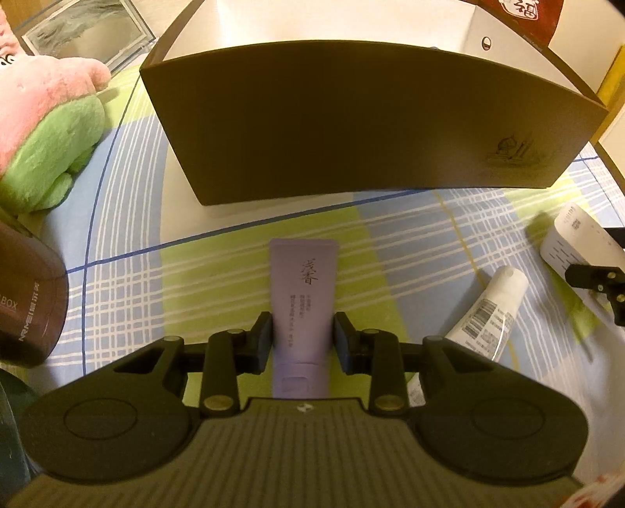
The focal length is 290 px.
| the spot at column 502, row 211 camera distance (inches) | 8.1 |
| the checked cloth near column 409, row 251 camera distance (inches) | 7.5 |
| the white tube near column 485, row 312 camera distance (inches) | 5.8 |
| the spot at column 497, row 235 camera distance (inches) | 7.7 |
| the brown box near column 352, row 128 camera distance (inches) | 6.1 |
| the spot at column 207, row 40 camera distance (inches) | 8.5 |
